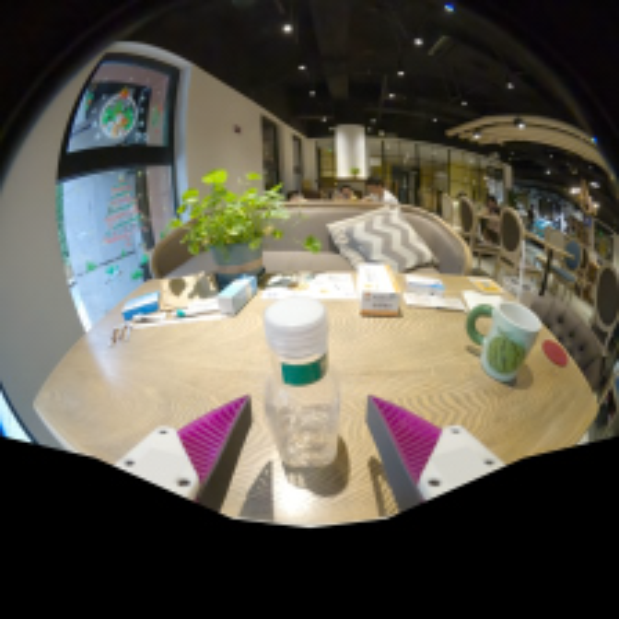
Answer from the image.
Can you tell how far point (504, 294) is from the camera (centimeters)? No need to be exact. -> 51 centimeters
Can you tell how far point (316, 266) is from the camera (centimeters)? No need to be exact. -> 128 centimeters
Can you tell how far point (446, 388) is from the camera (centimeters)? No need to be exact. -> 27 centimeters
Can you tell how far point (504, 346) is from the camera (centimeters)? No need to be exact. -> 25 centimeters
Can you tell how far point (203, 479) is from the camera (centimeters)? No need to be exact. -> 7 centimeters
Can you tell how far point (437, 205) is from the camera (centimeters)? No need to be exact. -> 524 centimeters
